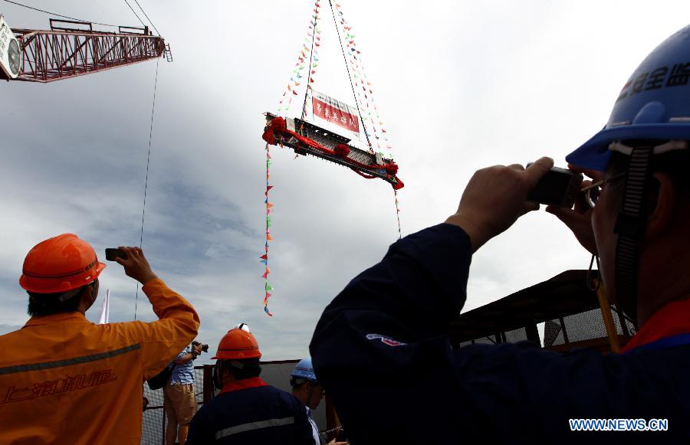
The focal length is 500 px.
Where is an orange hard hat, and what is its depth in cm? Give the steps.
Position in the image: (60, 265)
Opposite edges: (19, 277), (96, 256)
Size in pixels = sqrt((96 - 19)**2 + (277 - 256)**2) = 80 px
Actual size ~ 26.0 cm
Distance = focal length * actual size / size in pixels = 500 * 26.0 / 80 = 162.5 cm
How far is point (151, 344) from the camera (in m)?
1.580
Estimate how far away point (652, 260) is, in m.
0.762
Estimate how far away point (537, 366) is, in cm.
64.8
